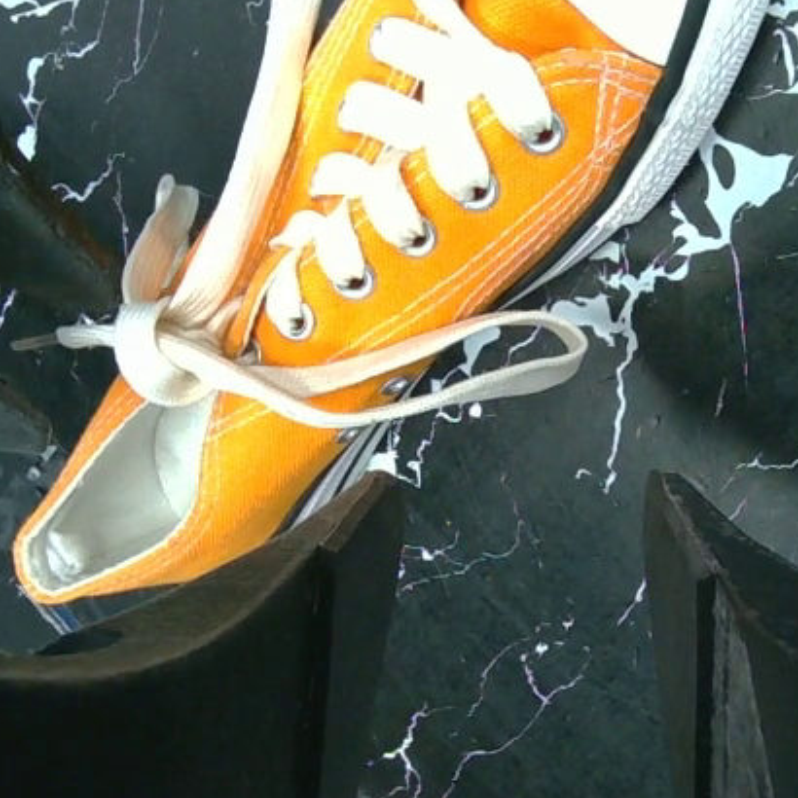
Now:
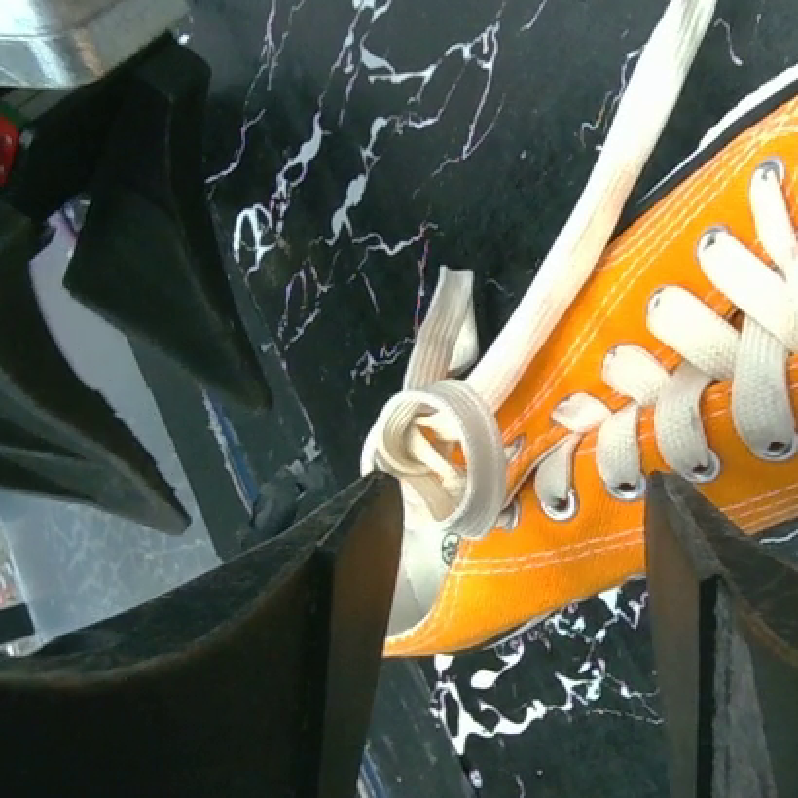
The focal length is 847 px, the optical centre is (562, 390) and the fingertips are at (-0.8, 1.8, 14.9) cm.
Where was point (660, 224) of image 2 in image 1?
[332, 41]
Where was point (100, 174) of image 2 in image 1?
out of view
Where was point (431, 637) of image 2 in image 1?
[199, 531]
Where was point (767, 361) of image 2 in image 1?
[451, 114]
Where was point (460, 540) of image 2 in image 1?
[207, 405]
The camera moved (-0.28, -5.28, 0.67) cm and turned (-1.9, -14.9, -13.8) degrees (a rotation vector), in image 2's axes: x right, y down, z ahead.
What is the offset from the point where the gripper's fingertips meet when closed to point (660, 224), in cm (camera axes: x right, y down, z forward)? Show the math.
In image 1: (332, 41)
Lens distortion: small
Without the rotation = (332, 41) rotated by (1.9, 14.9, 13.8) degrees = (645, -2)
Parallax in y = -2 - 224 = -226 px
Pixels from centre = -2 - 390 = -392 px
Depth = (focal length · move down - pixels from centre · move ahead) / parallax = (847 · (-5.28) - (-392) · 0.67) / (-226) = (-4472.16 - (-262.64)) / (-226) = -4209.52 / (-226) = 18.6 cm
Right of the camera = (x - centre x) · depth / focal length = (660 - 562) · 18.6 / 847 = 2.2 cm
Down from the camera = (y - centre y) · depth / focal length = (224 - 390) · 18.6 / 847 = -3.6 cm
Offset = (right, down, depth) - fingertips = (2.2, -3.6, 18.6) - (-0.8, 1.8, 14.9) = (3.0, -5.4, 3.7) cm
Between the fingers? no
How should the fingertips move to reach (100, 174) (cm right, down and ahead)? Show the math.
In image 1: out of view, so can't triangulate
Estimated depth ≈ 23.3 cm
Right of the camera ≈ -12.9 cm
Down from the camera ≈ -6.0 cm
Offset = (right, down, depth) - fingertips = (-12.9, -6.0, 23.3) - (-0.8, 1.8, 14.9) = (-12.1, -7.8, 8.4) cm
Between the fingers? no
